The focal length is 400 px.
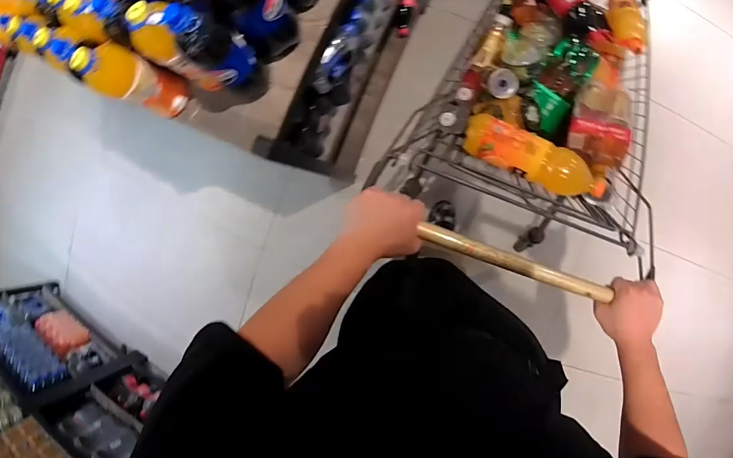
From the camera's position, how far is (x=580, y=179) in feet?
2.189

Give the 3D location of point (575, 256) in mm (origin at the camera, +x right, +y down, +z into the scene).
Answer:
(864, 130, 1526)

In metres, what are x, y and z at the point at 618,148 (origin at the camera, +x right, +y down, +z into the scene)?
(0.500, -0.153, 0.679)

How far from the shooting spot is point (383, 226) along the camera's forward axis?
56.0cm

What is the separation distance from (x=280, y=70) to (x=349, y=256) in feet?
1.362

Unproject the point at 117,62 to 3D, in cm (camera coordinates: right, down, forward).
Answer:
(-46.7, -27.8, 58.3)

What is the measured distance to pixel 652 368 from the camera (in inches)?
18.32

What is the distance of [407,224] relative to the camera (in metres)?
0.574

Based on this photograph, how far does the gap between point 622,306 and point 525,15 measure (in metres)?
0.708

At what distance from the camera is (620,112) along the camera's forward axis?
67.5 cm

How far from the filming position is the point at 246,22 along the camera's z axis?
0.570 metres

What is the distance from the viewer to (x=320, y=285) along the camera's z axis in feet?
1.751

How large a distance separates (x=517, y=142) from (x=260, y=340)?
0.545 metres

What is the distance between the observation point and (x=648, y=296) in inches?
19.61

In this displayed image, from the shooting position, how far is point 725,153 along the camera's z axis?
1.933 m

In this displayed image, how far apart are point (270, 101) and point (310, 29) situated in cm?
15.8

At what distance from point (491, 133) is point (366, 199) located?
297mm

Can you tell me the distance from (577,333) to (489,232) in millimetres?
548
